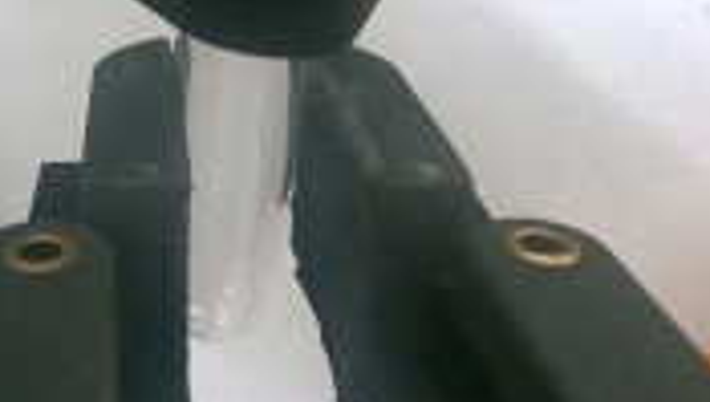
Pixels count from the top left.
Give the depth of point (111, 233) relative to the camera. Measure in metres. Point (111, 233) sits about 0.076 metres away.
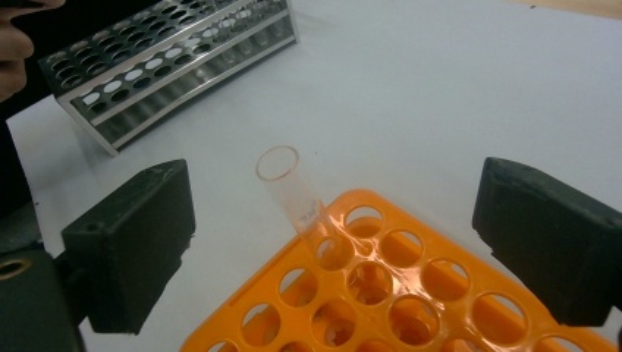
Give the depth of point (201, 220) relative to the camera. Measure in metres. Point (201, 220) sits about 0.242 metres away.
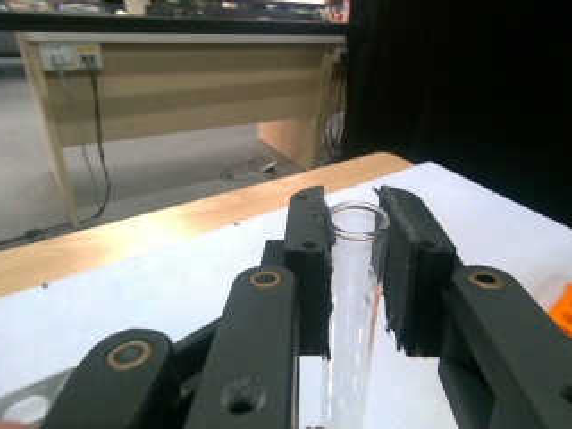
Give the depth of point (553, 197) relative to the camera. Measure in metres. Point (553, 197) sits about 1.081 metres away.
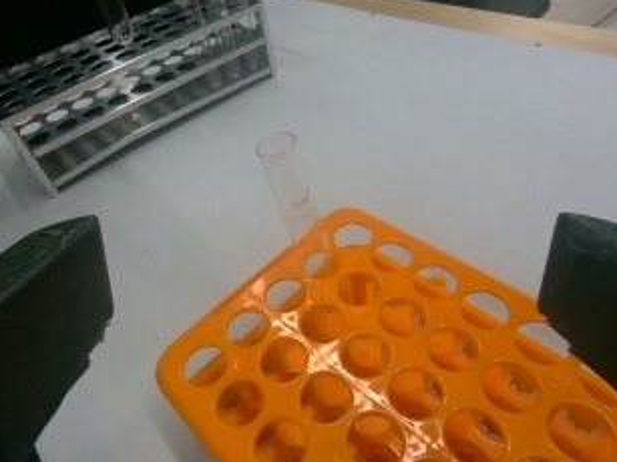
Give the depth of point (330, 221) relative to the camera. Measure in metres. Point (330, 221) sits about 0.219 metres away.
